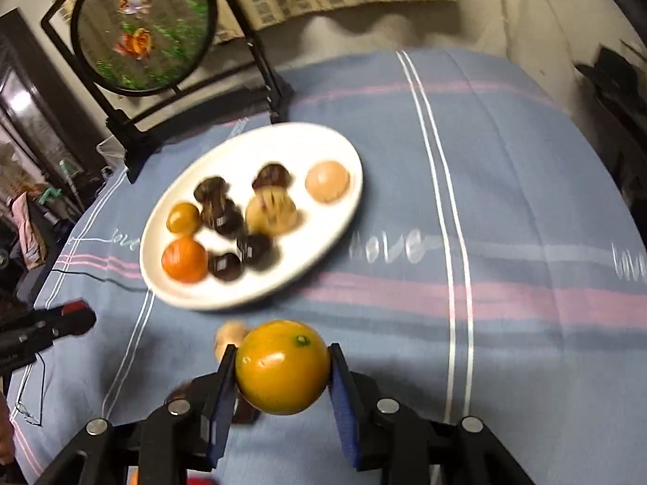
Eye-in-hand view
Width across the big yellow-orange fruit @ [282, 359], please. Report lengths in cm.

approximately 3.5 centimetres

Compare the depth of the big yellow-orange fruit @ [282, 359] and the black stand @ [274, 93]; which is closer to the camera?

the big yellow-orange fruit

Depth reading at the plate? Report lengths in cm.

approximately 32.0 centimetres

